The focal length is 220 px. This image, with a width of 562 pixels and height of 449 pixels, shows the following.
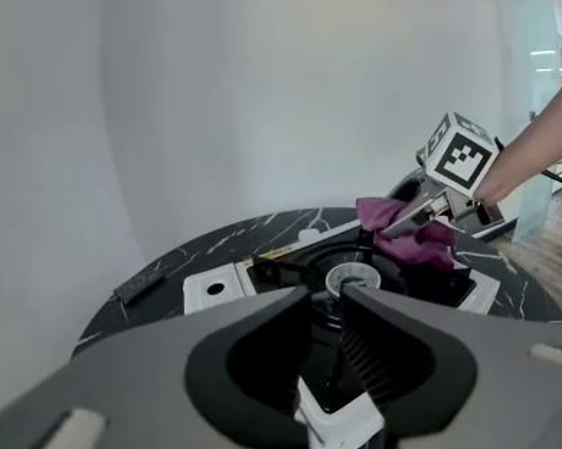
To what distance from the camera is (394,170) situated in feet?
2.93

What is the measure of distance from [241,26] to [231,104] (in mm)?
300

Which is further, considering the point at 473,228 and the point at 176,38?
the point at 176,38

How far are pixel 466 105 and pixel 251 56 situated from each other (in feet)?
3.65

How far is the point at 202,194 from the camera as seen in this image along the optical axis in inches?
35.17

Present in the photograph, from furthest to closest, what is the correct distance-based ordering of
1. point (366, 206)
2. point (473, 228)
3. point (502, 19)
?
point (502, 19) > point (366, 206) > point (473, 228)

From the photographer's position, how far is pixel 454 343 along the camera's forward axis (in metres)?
0.05

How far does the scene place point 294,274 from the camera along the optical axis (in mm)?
283

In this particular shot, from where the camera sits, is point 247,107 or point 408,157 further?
point 408,157

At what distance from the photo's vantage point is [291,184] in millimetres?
894

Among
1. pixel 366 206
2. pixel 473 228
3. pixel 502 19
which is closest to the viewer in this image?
pixel 473 228

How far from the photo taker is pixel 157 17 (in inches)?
22.47

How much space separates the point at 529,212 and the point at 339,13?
2.24 meters

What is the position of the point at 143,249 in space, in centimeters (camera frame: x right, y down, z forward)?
(-63.9, 13.2, 98.7)

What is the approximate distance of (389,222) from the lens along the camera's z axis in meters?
0.29

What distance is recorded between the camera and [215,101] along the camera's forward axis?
0.74 meters

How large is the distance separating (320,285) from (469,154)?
0.755 ft

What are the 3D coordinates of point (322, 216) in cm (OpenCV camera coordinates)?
(11.8, -2.1, 62.8)

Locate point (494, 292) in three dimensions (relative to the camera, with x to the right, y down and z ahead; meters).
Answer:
(0.230, 0.091, 0.172)

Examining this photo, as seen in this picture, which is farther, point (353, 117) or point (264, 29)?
point (353, 117)

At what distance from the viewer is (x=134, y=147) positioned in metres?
0.79

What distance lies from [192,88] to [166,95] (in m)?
0.11

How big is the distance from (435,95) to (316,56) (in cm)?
62.1
